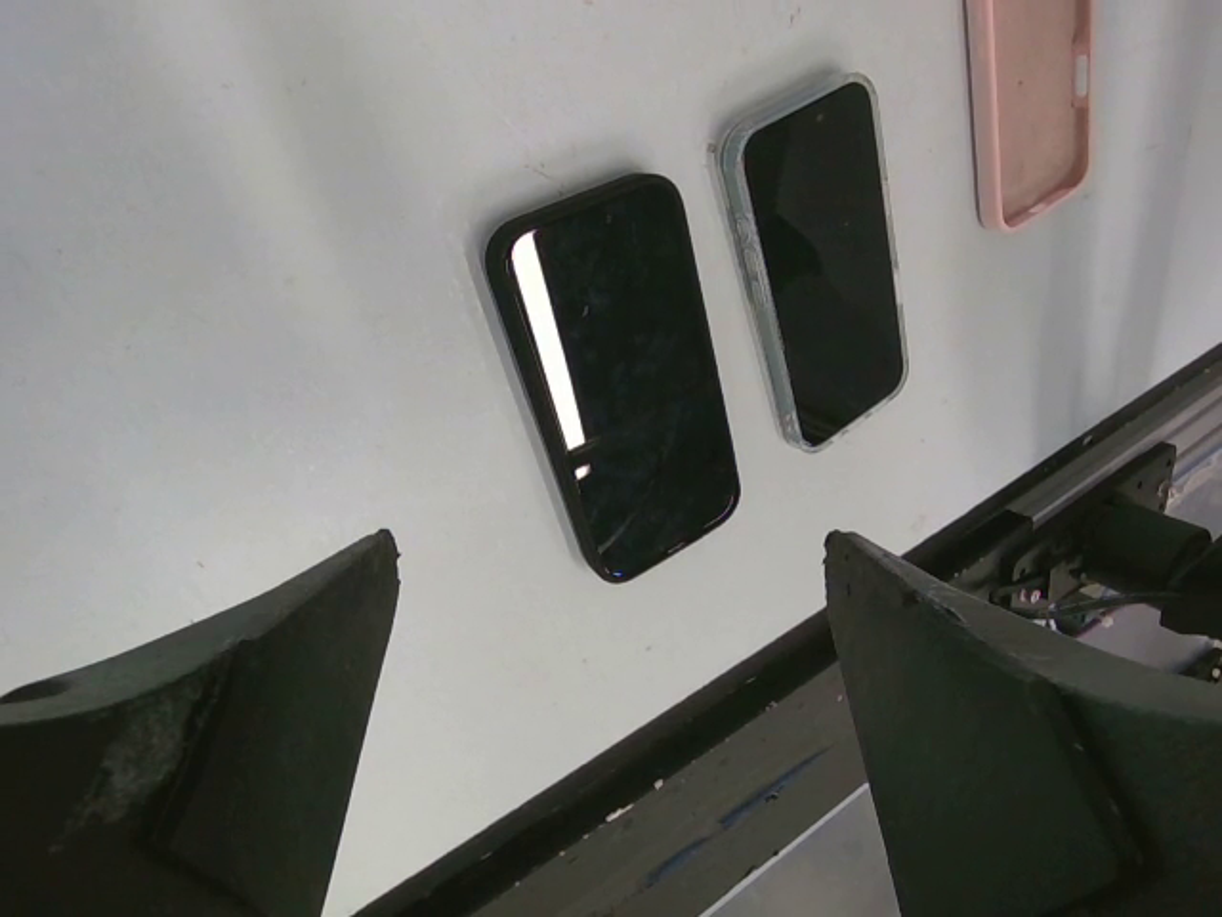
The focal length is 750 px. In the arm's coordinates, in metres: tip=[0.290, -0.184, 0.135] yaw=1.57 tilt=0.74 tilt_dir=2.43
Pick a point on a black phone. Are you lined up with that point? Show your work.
Black phone: at (611, 373)
Spot straight below the gripper: (420, 410)
Gap right in the picture: about 0.069 m
Gap up in the picture: about 0.006 m
Picture right, in the arm's axes = (cos(yaw), sin(yaw)) = (cos(1.57), sin(1.57)) = (0.001, 1.000)
Picture up, in the arm's axes = (-sin(yaw), cos(yaw)) = (-1.000, 0.001)
Move = gap right * picture right + gap up * picture up = 0.069 * (0.001, 1.000) + 0.006 * (-1.000, 0.001) = (-0.006, 0.069) m
Target = tip + move = (0.290, -0.184) + (-0.006, 0.069) = (0.284, -0.115) m
Distance to move = sqrt((-0.006)^2 + 0.069^2) = 0.069 m
Lined up (within 0.02 m)? 0.069 >= 0.02, so no
